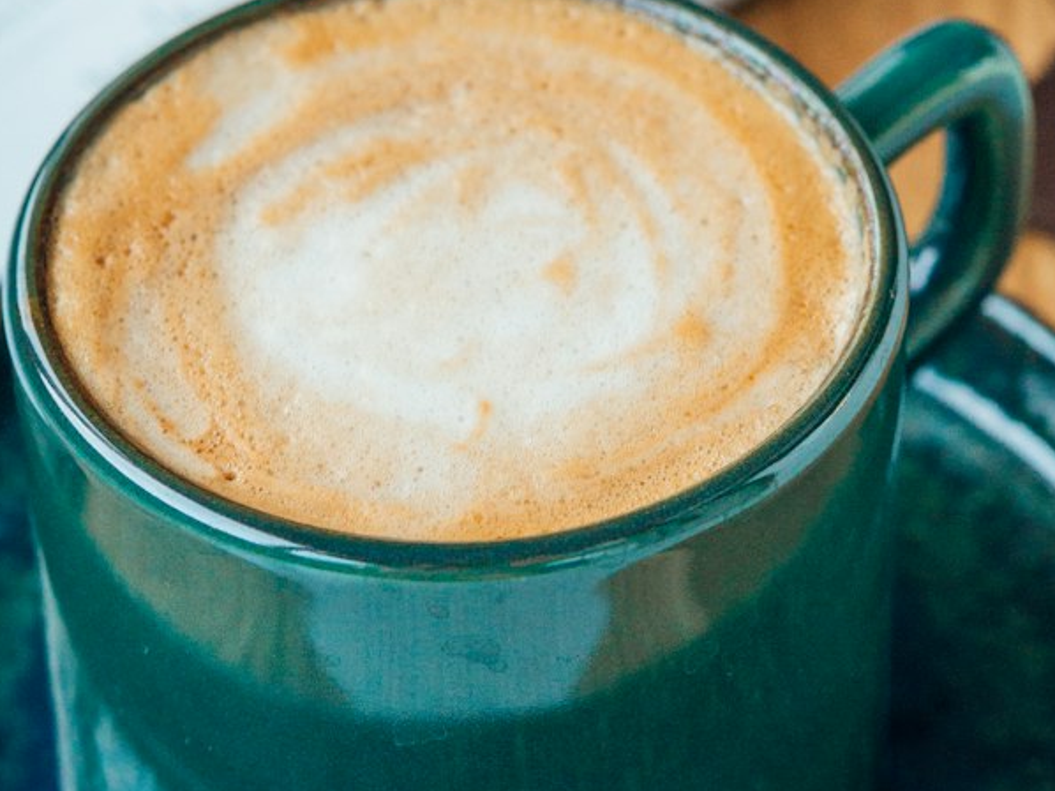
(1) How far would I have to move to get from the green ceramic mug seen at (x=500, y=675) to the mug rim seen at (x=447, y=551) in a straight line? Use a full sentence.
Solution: The Euclidean distance from the green ceramic mug seen at (x=500, y=675) to the mug rim seen at (x=447, y=551) measures 0.014 m.
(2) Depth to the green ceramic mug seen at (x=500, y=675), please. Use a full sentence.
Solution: The depth at the green ceramic mug seen at (x=500, y=675) is 0.336 m.
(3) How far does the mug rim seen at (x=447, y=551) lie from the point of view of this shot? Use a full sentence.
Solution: From the lens, the mug rim seen at (x=447, y=551) is about 0.328 m away.
